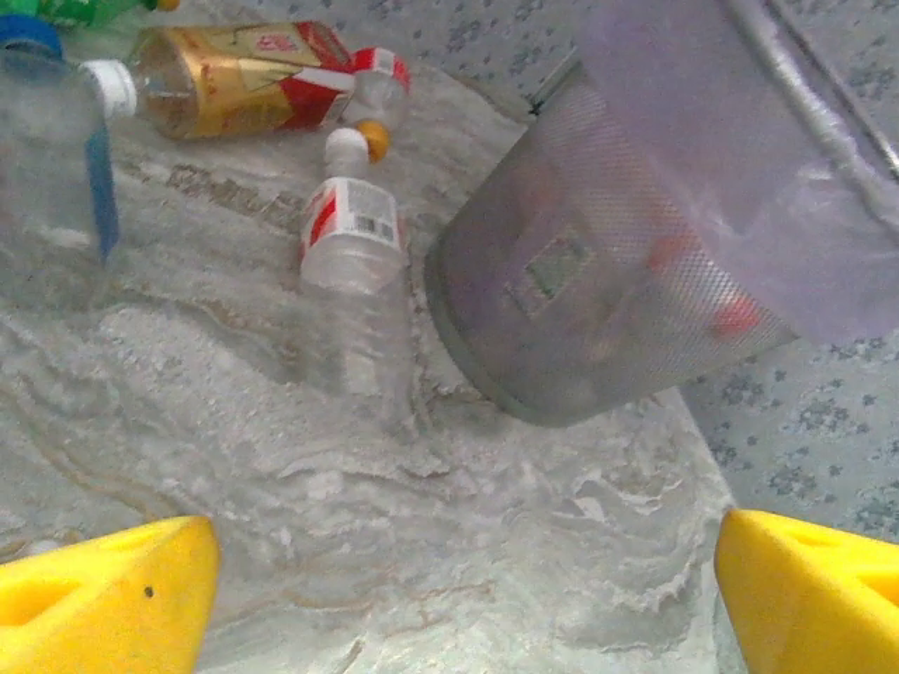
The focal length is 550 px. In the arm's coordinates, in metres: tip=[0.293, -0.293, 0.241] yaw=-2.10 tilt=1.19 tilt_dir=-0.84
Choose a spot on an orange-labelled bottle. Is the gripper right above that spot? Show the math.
Orange-labelled bottle: at (240, 82)
Spot straight below the gripper: (150, 662)
Gap right in the image ≈ -0.061 m (measured parallel to the ground, though from here the point appears right of the landing spot)
Gap up in the image ≈ 0.308 m
Image right, in the arm's axes = (cos(yaw), sin(yaw)) = (cos(-2.10), sin(-2.10)) = (-0.505, -0.863)
Image up, in the arm's axes = (-sin(yaw), cos(yaw)) = (0.863, -0.505)
Move = gap right × image right + gap up × image up = -0.061 × (-0.505, -0.863) + 0.308 × (0.863, -0.505) = (0.297, -0.103) m
New position = tip + move = (0.293, -0.293) + (0.297, -0.103) = (0.590, -0.396) m
Length of the move = √(0.297² + (-0.103)²) = 0.314 m
Lined up (within 0.02 m)? 0.314 ≥ 0.02, so no
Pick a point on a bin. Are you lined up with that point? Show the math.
Bin: at (632, 267)
Spot straight below the gripper: (150, 662)
Gap right in the image ≈ 0.159 m
Gap up in the image ≈ 0.195 m
Image right, in the arm's axes = (cos(yaw), sin(yaw)) = (cos(-2.10), sin(-2.10)) = (-0.505, -0.863)
Image up, in the arm's axes = (-sin(yaw), cos(yaw)) = (0.863, -0.505)
Move = gap right × image right + gap up × image up = 0.159 × (-0.505, -0.863) + 0.195 × (0.863, -0.505) = (0.088, -0.236) m
New position = tip + move = (0.293, -0.293) + (0.088, -0.236) = (0.381, -0.529) m
Length of the move = √(0.088² + (-0.236)²) = 0.252 m
Lined up (within 0.02 m)? 0.252 ≥ 0.02, so no
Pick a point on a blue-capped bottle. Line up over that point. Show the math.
Blue-capped bottle: at (49, 155)
Spot straight below the gripper: (150, 662)
Gap right in the image ≈ -0.123 m
Gap up in the image ≈ 0.205 m
Image right, in the arm's axes = (cos(yaw), sin(yaw)) = (cos(-2.10), sin(-2.10)) = (-0.505, -0.863)
Image up, in the arm's axes = (-sin(yaw), cos(yaw)) = (0.863, -0.505)
Move = gap right × image right + gap up × image up = -0.123 × (-0.505, -0.863) + 0.205 × (0.863, -0.505) = (0.239, 0.003) m
New position = tip + move = (0.293, -0.293) + (0.239, 0.003) = (0.532, -0.290) m
Length of the move = √(0.239² + 0.003²) = 0.239 m
Lined up to begin with (within 0.02 m)? 0.239 ≥ 0.02, so no
